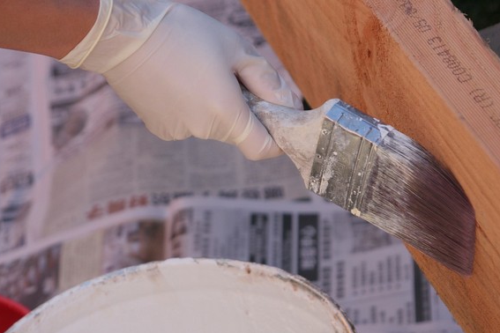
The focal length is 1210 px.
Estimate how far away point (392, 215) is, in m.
0.927
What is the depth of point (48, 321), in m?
0.996
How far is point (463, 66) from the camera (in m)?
0.879
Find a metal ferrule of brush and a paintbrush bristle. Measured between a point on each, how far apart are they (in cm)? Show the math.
Metal ferrule of brush: pixel (346, 155), depth ≈ 92.7 cm
Paintbrush bristle: pixel (420, 202), depth ≈ 89.9 cm
Offset in the image plane ≈ 6.3 cm
Depth offset = 92.7 − 89.9 = 2.8 cm
Total distance = √(offset in the image plane² + depth offset²) = √(6.3² + 2.8²) = 6.9 cm
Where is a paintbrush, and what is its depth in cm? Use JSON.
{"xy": [376, 176], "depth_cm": 91.3}
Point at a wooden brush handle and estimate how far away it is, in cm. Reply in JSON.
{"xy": [290, 129], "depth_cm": 99.7}
